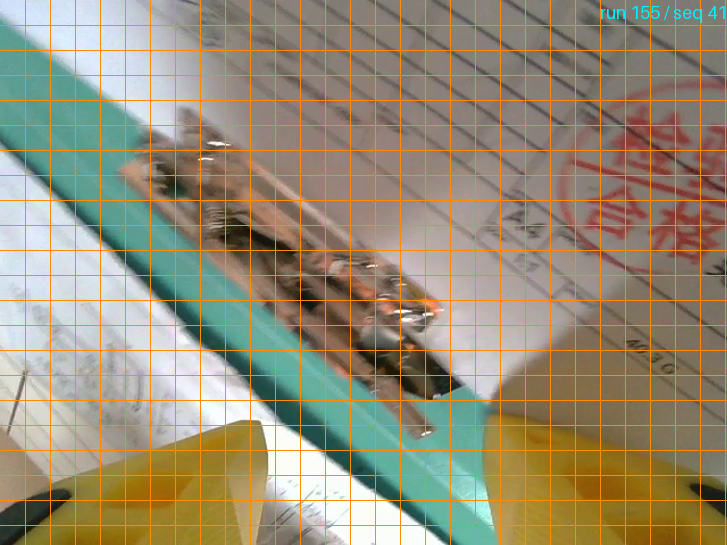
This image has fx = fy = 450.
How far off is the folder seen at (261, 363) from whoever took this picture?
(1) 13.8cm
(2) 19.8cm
1
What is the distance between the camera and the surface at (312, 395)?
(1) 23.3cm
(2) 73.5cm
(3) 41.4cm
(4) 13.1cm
4
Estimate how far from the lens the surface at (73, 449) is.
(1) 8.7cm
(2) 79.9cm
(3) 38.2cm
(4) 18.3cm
3
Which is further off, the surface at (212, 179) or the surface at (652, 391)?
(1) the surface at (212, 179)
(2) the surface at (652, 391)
1
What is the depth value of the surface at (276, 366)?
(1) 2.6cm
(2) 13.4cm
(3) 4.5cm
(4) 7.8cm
2
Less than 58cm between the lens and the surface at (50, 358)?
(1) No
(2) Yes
2
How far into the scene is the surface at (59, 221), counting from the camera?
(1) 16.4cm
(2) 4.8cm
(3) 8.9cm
1
